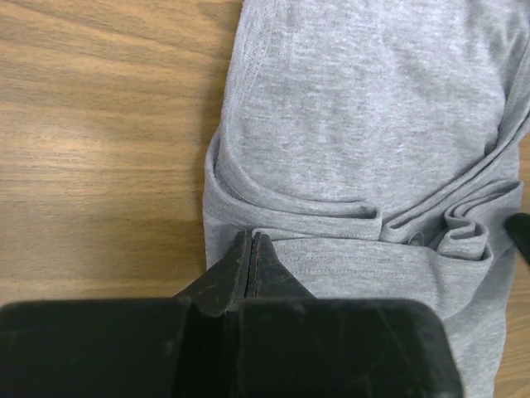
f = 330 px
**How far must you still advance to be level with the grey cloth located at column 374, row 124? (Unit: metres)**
About 0.058m.

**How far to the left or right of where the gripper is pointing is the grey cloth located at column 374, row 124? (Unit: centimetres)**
6.3cm right, more or less.

